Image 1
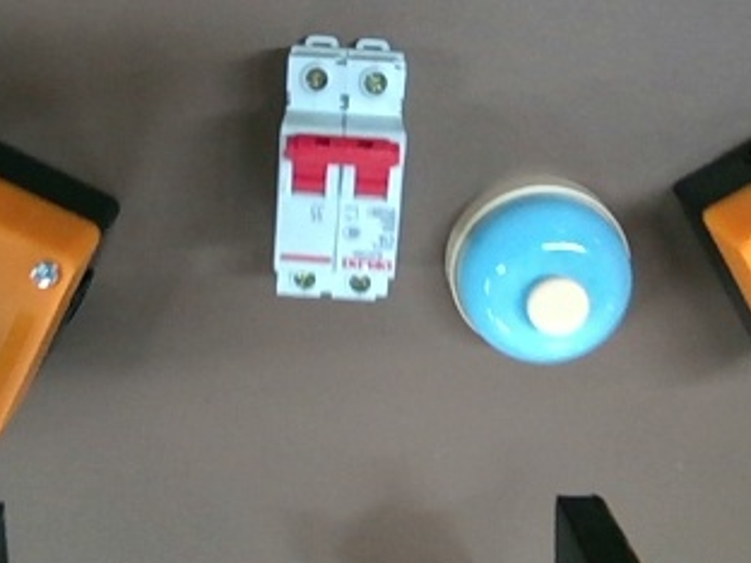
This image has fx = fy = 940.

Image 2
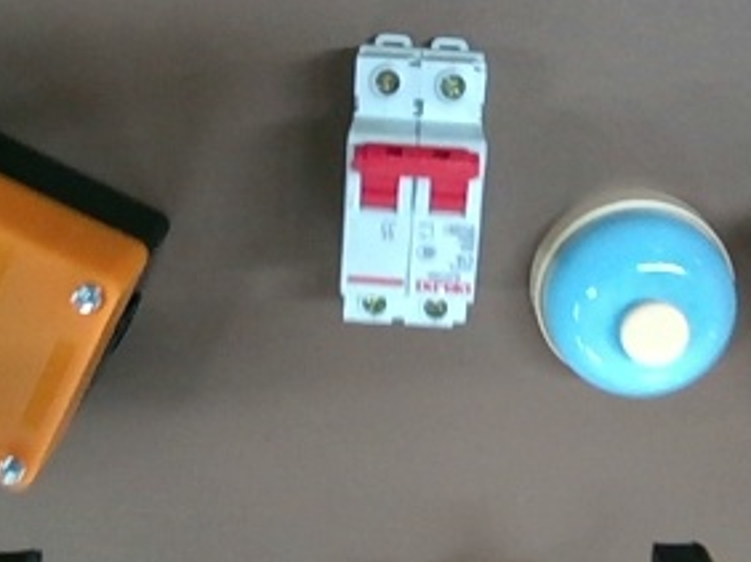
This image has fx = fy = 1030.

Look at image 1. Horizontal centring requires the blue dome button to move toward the left.
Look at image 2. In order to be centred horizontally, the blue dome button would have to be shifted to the left.
